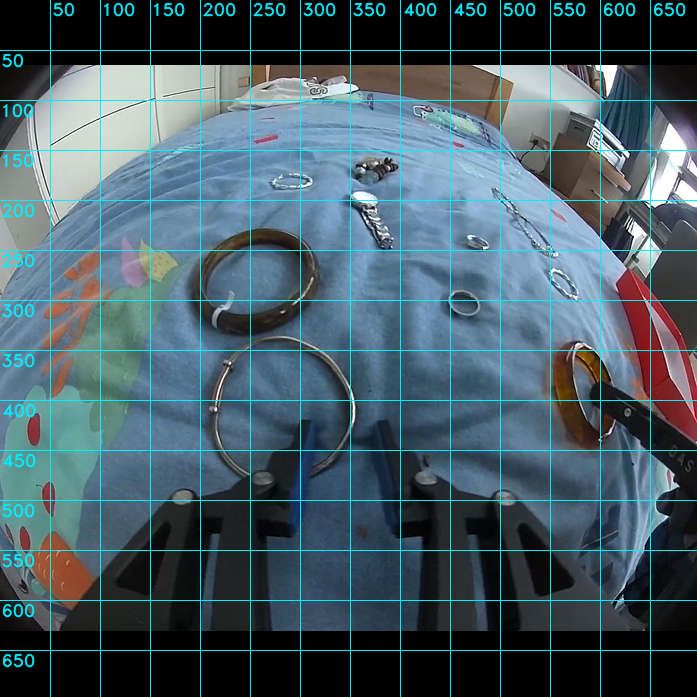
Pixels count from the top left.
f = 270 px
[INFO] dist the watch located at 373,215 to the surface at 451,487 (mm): 193
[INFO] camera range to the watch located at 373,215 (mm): 189
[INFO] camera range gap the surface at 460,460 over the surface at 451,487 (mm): 33
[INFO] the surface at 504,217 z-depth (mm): 232
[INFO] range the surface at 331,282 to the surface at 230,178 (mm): 182
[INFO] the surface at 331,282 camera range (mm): 148
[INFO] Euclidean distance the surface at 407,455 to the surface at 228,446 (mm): 72
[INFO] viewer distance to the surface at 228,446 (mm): 101
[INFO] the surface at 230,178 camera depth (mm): 205
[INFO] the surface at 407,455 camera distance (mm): 90
